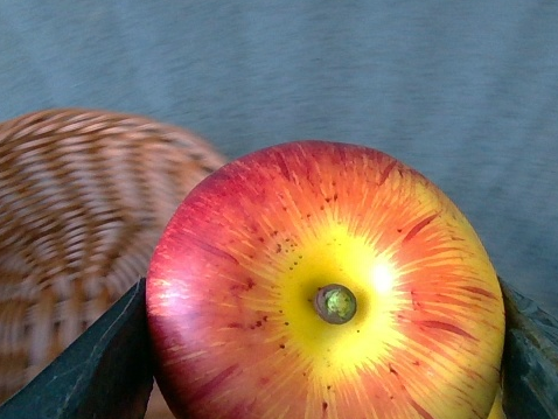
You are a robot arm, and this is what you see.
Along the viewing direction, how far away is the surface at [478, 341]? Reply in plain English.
From the lens, the surface at [478, 341] is about 79 mm away.
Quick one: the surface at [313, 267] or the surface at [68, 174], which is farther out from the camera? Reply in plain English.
Of the two, the surface at [68, 174] and the surface at [313, 267], the farther is the surface at [68, 174].
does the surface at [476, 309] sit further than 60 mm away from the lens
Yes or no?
Yes
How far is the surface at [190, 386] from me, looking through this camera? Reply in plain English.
From the lens, the surface at [190, 386] is about 79 mm away.
